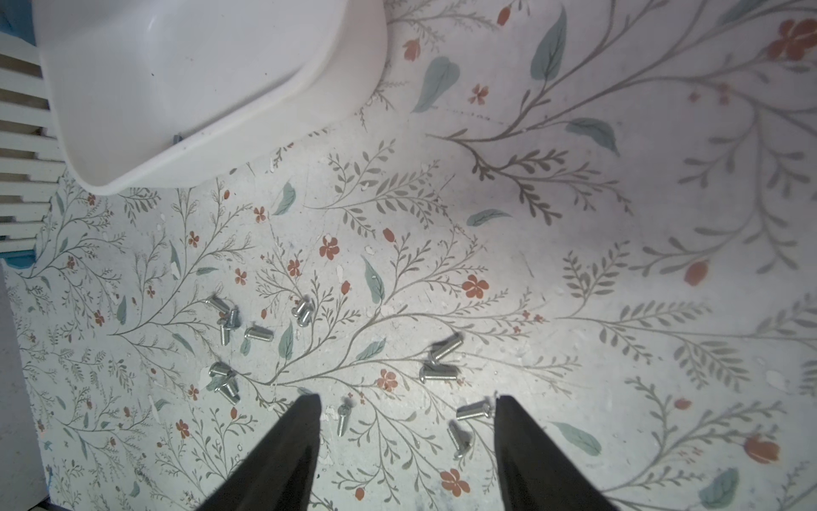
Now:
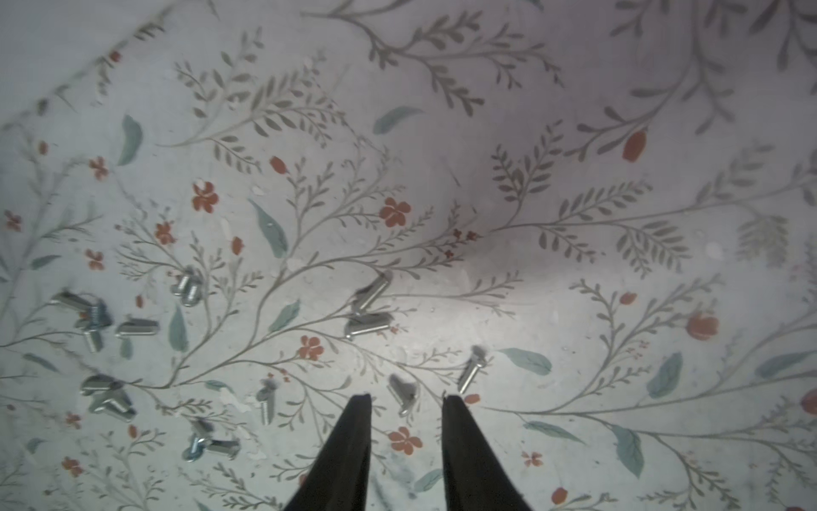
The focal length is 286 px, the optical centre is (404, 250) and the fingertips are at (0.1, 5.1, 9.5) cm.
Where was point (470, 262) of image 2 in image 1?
[535, 339]
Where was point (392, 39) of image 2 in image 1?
[492, 161]
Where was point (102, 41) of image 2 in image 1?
[287, 138]
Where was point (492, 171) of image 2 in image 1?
[563, 270]
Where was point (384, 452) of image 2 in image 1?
[434, 488]
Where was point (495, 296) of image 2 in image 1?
[554, 373]
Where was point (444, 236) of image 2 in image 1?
[514, 314]
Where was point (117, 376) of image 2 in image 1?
[233, 366]
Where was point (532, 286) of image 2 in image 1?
[589, 372]
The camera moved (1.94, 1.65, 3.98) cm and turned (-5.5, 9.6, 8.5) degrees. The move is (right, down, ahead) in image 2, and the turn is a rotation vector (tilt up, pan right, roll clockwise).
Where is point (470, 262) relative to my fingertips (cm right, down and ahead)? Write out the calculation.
Match in image 1: (535, 339)
Lens distortion: small, but non-square pixels can throw off triangulation
Estimated depth ≈ 13.8 cm
Right of the camera = (x - centre x) · depth / focal length = (470 - 404) · 13.8 / 286 = 3.2 cm
Down from the camera = (y - centre y) · depth / focal length = (262 - 250) · 13.8 / 286 = 0.6 cm
From the fingertips = (right, down, depth) - fingertips = (3.2, 0.6, 13.8) - (0.1, 5.1, 9.5) = (3.1, -4.5, 4.3) cm
Between the fingers? no
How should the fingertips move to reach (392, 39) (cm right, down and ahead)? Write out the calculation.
Match in image 1: (492, 161)
Lens distortion: small
With the camera's turn undone = (492, 161) rotated by (5.5, -9.6, -8.5) degrees = (428, 125)
Shift in y = 125 - 39 = 86 px
Pixels from centre = 125 - 250 = -125 px
Depth = (focal length · move down - pixels from centre · move ahead) / shift = (286 · 1.65 - (-125) · 3.98) / 86 = (471.9 - (-497.5)) / 86 = 969.4 / 86 = 11.3 cm
Right of the camera ≈ -0.5 cm
Down from the camera ≈ -7.7 cm
From the fingertips = (right, down, depth) - fingertips = (-0.5, -7.7, 11.3) - (0.1, 5.1, 9.5) = (-0.6, -12.8, 1.8) cm
Between the fingers? no
